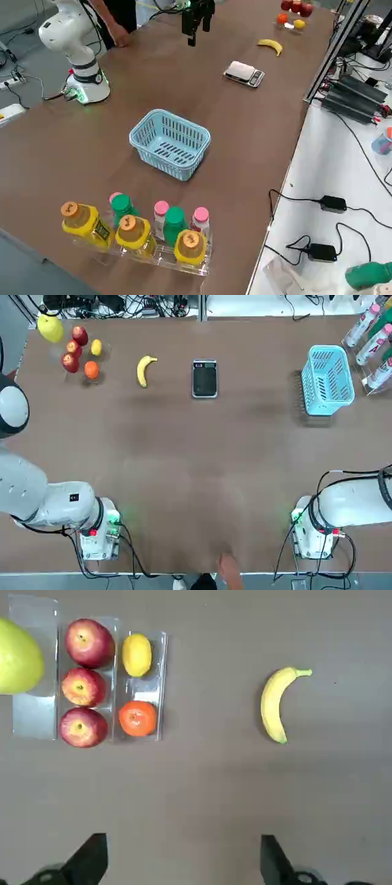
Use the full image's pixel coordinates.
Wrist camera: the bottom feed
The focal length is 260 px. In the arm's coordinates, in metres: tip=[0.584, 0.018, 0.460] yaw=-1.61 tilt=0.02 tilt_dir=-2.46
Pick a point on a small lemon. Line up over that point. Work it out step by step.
Small lemon: at (136, 654)
Spot straight below the gripper: (196, 747)
Error right in the picture ≈ -0.114 m
Error up in the picture ≈ 0.193 m
Picture right, in the arm's axes = (cos(yaw), sin(yaw)) = (cos(-1.61), sin(-1.61)) = (-0.039, -0.999)
Picture up, in the arm's axes = (-sin(yaw), cos(yaw)) = (0.999, -0.039)
Move = error right × picture right + error up × picture up = -0.114 × (-0.039, -0.999) + 0.193 × (0.999, -0.039) = (0.197, 0.106) m
Goal = tip + move = (0.584, 0.018) + (0.197, 0.106) = (0.781, 0.124) m
Distance to move = √(0.197² + 0.106²) = 0.224 m
Lined up before moving (within 0.02 m)? 0.224 ≥ 0.02, so no
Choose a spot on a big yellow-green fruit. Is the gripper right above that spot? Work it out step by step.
Big yellow-green fruit: at (9, 653)
Spot straight below the gripper: (196, 747)
Error right in the picture ≈ -0.261 m
Error up in the picture ≈ 0.163 m
Picture right, in the arm's axes = (cos(yaw), sin(yaw)) = (cos(-1.61), sin(-1.61)) = (-0.039, -0.999)
Picture up, in the arm's axes = (-sin(yaw), cos(yaw)) = (0.999, -0.039)
Move = error right × picture right + error up × picture up = -0.261 × (-0.039, -0.999) + 0.163 × (0.999, -0.039) = (0.173, 0.254) m
Goal = tip + move = (0.584, 0.018) + (0.173, 0.254) = (0.757, 0.272) m
Distance to move = √(0.173² + 0.254²) = 0.307 m
Lined up (within 0.02 m)? 0.307 ≥ 0.02, so no
